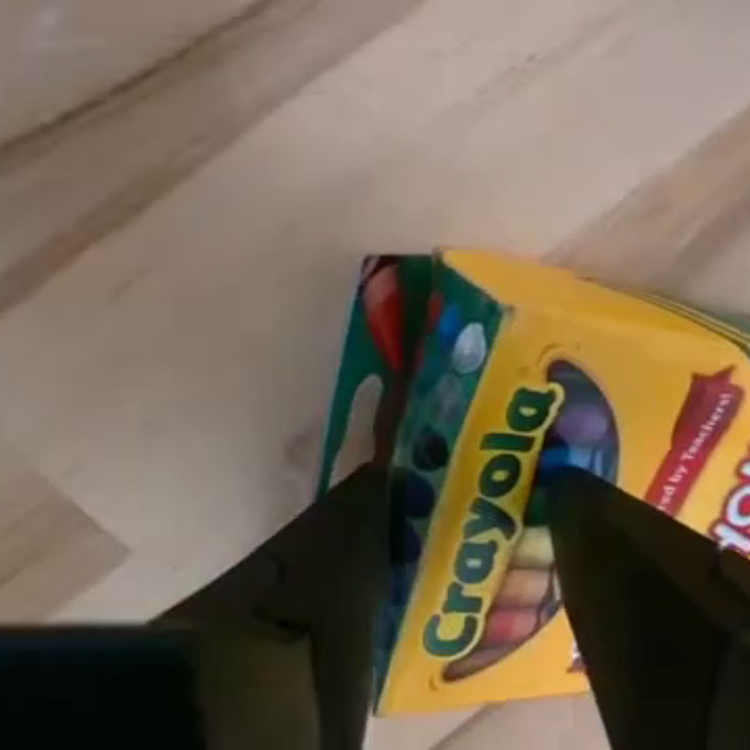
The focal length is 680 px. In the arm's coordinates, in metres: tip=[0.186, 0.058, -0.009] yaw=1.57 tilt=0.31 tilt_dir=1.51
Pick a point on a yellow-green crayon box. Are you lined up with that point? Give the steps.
Yellow-green crayon box: at (636, 469)
Where the gripper would land: (474, 498)
Offset right in the image ≈ 0.021 m
Offset up in the image ≈ 0.008 m
Image right, in the arm's axes = (cos(yaw), sin(yaw)) = (cos(1.57), sin(1.57)) = (0.001, 1.000)
Image up, in the arm's axes = (-sin(yaw), cos(yaw)) = (-1.000, 0.001)
Move = offset right × image right + offset up × image up = 0.021 × (0.001, 1.000) + 0.008 × (-1.000, 0.001) = (-0.008, 0.021) m
Goal = tip + move = (0.186, 0.058) + (-0.008, 0.021) = (0.178, 0.079) m
Distance to move = √((-0.008)² + 0.021²) = 0.022 m
Lined up (within 0.02 m)? 0.022 ≥ 0.02, so no
